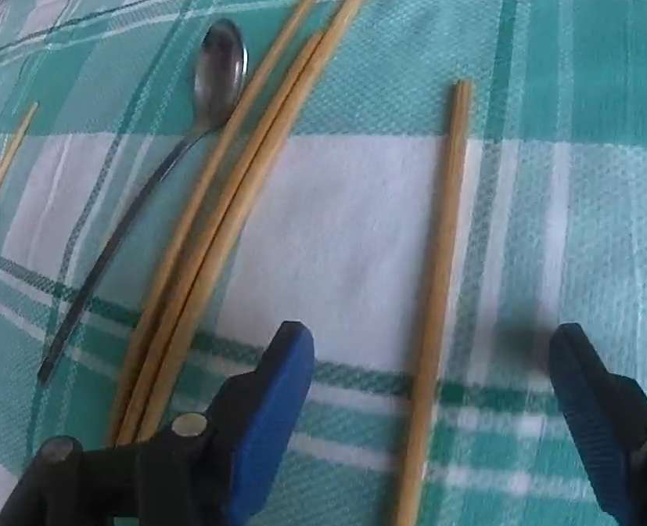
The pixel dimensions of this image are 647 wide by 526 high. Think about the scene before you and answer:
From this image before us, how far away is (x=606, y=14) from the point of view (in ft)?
0.442

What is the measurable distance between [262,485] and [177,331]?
0.287ft

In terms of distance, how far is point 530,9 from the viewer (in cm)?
14.8

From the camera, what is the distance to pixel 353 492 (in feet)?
0.414

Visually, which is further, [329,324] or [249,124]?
[249,124]

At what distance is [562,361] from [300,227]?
9.2cm

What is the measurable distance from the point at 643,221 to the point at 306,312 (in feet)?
0.341

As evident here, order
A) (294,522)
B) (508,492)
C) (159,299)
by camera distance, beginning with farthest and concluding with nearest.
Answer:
(159,299) → (294,522) → (508,492)

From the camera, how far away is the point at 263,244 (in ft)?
0.530

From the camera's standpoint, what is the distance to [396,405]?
129 millimetres

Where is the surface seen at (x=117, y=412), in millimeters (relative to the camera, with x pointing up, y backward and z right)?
(-57, -164, -80)

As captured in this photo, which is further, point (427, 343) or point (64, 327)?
point (64, 327)

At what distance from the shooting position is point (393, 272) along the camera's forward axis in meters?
0.141

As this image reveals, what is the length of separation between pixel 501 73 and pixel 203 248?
120 mm

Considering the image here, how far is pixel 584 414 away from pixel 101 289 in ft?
0.588

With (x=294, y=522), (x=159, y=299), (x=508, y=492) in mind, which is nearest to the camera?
(x=508, y=492)

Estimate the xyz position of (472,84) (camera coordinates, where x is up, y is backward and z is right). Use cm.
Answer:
(6.0, -14.7, 4.9)

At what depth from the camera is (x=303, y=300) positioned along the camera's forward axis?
150 millimetres

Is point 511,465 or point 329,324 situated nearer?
point 511,465

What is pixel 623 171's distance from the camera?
12.0 centimetres

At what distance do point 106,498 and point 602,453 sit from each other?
91 millimetres

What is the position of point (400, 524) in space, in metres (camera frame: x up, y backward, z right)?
(-0.072, -0.118, 0.017)

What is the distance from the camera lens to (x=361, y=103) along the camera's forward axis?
0.537 feet
